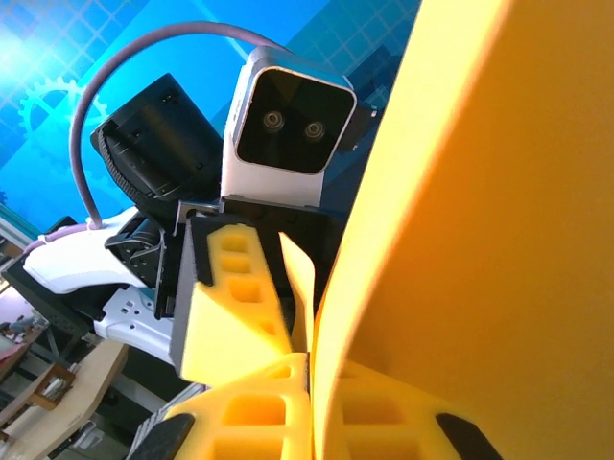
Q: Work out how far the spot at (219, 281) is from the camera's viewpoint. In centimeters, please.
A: 11.7 centimeters.
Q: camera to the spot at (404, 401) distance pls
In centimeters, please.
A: 6.7 centimeters.
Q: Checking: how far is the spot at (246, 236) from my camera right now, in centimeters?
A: 14.2 centimeters.
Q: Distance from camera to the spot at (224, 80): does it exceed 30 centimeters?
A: Yes.
